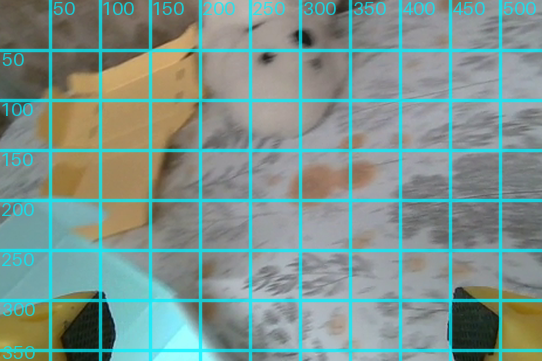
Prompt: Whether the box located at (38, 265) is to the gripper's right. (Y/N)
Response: N

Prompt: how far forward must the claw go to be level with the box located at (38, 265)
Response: About 14.1 cm.

